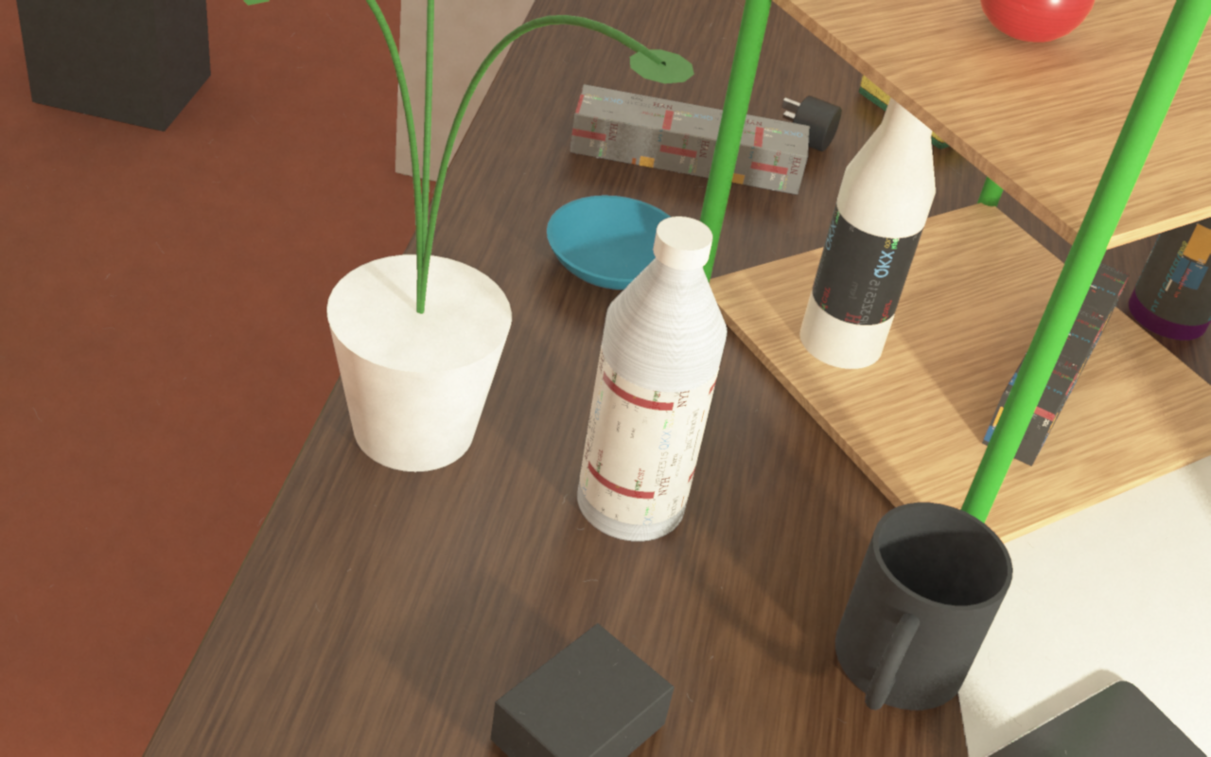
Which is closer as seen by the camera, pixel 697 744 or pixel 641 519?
pixel 697 744

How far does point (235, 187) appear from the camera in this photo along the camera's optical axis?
225.9cm

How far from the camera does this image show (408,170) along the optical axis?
233.1 cm

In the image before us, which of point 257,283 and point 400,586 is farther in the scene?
point 257,283

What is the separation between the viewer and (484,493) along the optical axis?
0.91m

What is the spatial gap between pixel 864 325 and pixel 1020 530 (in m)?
0.17

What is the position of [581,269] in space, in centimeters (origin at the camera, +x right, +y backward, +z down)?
(-1.7, -104.3, -7.8)

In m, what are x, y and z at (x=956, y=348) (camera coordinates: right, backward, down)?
(0.254, -1.057, -0.022)

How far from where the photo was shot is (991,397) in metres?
1.02

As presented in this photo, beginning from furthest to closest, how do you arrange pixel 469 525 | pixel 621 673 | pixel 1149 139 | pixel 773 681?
pixel 469 525
pixel 773 681
pixel 621 673
pixel 1149 139

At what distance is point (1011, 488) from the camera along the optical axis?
95.5 cm

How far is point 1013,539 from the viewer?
3.059 feet

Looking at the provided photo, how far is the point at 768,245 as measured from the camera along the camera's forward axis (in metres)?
1.14

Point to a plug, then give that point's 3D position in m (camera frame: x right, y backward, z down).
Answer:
(816, 118), at (0.177, -1.226, -0.218)

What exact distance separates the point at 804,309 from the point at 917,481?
176 mm

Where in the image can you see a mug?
[916, 624]

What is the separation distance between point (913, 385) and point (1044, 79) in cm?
24.4

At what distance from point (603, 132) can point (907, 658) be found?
1.803 ft

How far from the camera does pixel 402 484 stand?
90.3 centimetres
